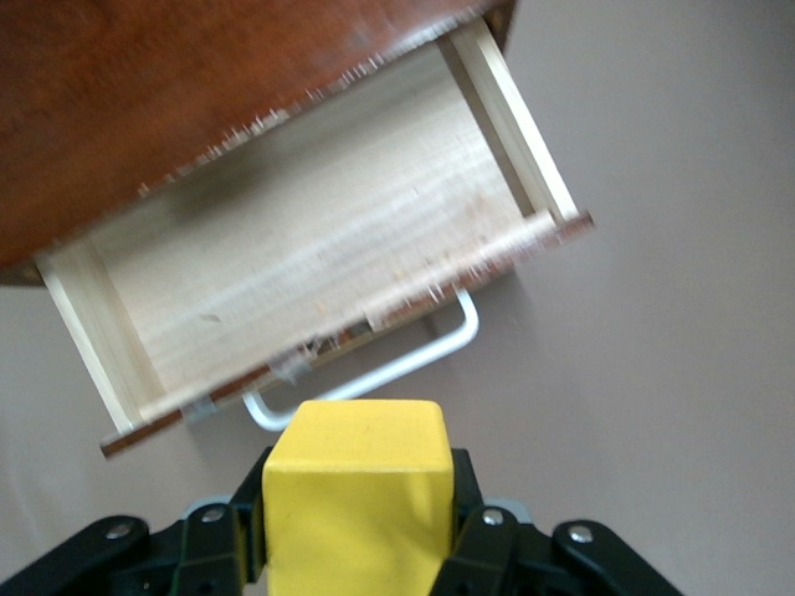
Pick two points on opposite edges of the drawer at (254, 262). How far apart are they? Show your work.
True span ≈ 32.5 cm
Opposite edges: (78, 348), (535, 125)
Span in the image = √((535 - 78)² + (348 - 125)²) = 509 px
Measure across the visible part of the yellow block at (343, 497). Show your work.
True span ≈ 4.6 cm
Opposite edges: (265, 497), (452, 497)
Span in the image = 452 - 265 = 187 px
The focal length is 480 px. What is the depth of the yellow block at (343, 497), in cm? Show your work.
Depth = focal length · true span / span in the image = 480 · 4.6 / 187 = 11.8 cm
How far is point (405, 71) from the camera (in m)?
0.340
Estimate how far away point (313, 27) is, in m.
0.258
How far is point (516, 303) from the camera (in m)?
0.463
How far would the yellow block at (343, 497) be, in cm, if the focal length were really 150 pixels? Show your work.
Depth = focal length · true span / span in the image = 150 · 4.6 / 187 = 3.7 cm
